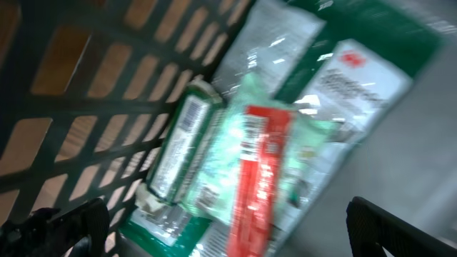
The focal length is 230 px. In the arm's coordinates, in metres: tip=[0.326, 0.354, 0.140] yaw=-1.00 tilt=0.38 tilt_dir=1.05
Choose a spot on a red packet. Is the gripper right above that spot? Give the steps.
Red packet: at (267, 121)
Going straight down, the gripper lands at: (246, 163)
Gap right in the picture ≈ 0.014 m
Gap up in the picture ≈ 0.030 m
Picture right, in the arm's axes = (cos(yaw), sin(yaw)) = (cos(-1.00), sin(-1.00)) = (0.540, -0.841)
Picture up, in the arm's axes = (-sin(yaw), cos(yaw)) = (0.841, 0.540)
Move = gap right * picture right + gap up * picture up = 0.014 * (0.540, -0.841) + 0.030 * (0.841, 0.540) = (0.033, 0.004) m
New position = tip + move = (0.326, 0.354) + (0.033, 0.004) = (0.359, 0.358) m
Distance to move = sqrt(0.033^2 + 0.004^2) = 0.033 m
Lined up (within 0.02 m)? 0.033 >= 0.02, so no
